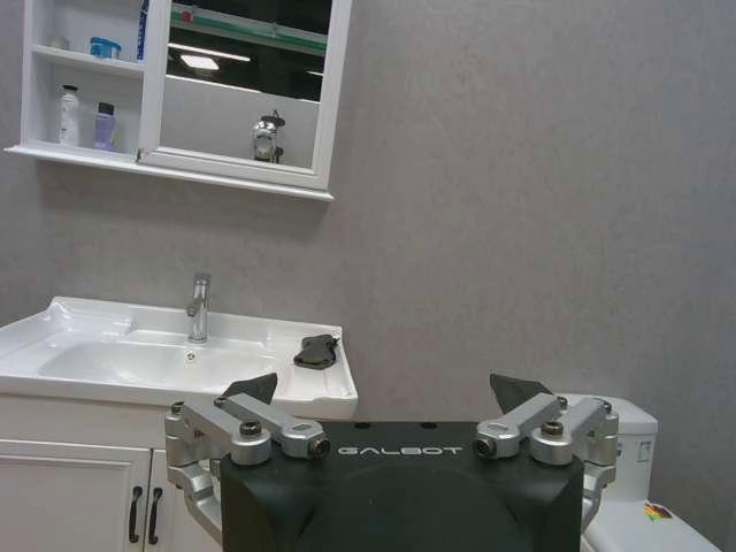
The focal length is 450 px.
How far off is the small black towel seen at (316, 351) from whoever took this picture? 1106 millimetres or so.
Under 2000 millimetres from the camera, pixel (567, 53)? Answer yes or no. Yes
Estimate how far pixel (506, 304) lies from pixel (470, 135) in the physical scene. Around 483 millimetres, point to point.
